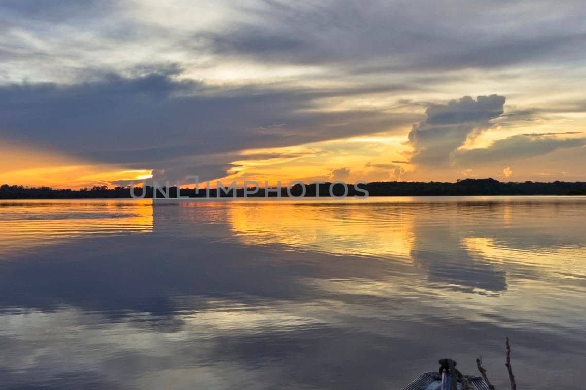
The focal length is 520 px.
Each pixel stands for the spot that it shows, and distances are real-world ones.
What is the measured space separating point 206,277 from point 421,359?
9696mm

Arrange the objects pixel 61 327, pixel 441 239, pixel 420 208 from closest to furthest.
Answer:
pixel 61 327 → pixel 441 239 → pixel 420 208

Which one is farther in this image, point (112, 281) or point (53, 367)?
point (112, 281)

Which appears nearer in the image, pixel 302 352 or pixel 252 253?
pixel 302 352

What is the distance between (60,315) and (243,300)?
183 inches

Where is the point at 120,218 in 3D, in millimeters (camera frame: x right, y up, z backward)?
(-19308, -2710, -56802)

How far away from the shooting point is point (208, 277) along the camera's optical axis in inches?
685

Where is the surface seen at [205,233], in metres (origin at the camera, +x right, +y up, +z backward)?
(-6.10, -2.69, -35.83)

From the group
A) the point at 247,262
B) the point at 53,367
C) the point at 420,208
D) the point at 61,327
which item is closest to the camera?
the point at 53,367

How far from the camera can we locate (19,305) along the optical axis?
43.0ft

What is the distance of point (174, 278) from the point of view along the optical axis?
1728cm

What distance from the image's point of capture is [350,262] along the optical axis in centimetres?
2053

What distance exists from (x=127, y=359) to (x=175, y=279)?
813cm

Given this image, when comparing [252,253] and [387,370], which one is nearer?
[387,370]

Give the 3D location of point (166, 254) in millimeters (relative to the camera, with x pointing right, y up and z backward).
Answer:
(-5898, -2784, -23766)

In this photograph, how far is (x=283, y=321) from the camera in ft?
38.3

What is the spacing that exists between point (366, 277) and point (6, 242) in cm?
2193

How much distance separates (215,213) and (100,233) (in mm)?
33087

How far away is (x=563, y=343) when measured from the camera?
10.4 meters

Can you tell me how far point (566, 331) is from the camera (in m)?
11.2

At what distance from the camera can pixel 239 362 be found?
29.3 ft

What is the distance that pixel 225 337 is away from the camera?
10389 millimetres

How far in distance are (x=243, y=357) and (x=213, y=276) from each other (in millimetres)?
8576
